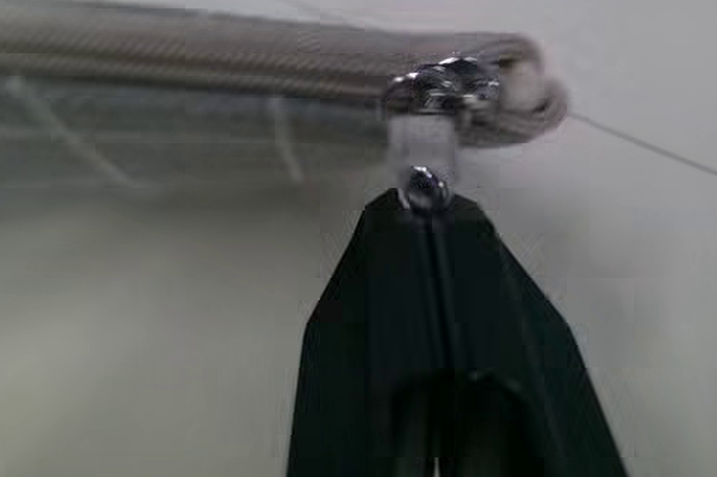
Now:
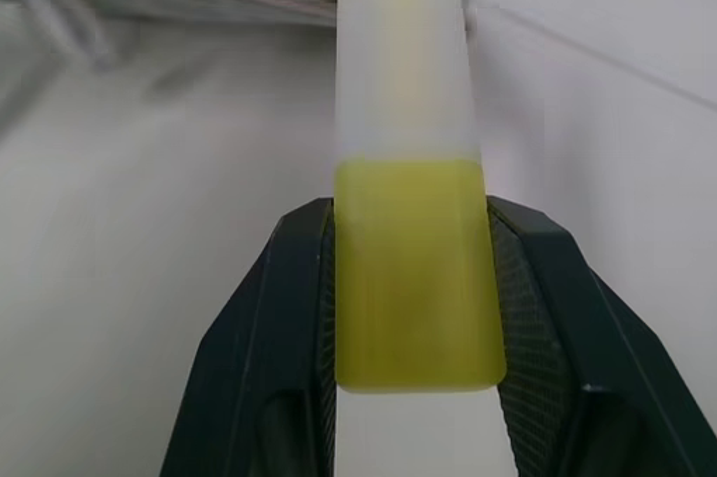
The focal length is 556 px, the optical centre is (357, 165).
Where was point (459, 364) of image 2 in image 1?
moved
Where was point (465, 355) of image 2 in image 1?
moved
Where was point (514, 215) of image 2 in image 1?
on the gripper
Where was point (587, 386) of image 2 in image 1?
on the gripper
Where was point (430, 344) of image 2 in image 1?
moved
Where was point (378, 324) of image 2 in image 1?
moved
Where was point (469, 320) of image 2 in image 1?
moved
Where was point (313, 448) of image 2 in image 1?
on the gripper
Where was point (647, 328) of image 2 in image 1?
on the gripper
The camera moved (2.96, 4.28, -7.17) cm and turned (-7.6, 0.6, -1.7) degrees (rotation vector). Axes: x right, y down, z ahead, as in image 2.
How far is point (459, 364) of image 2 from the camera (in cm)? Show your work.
Match in image 1: it moved, so can't triangulate
Depth ≈ 7.8 cm
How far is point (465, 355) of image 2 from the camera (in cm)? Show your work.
Match in image 1: it moved, so can't triangulate
Depth ≈ 7.8 cm
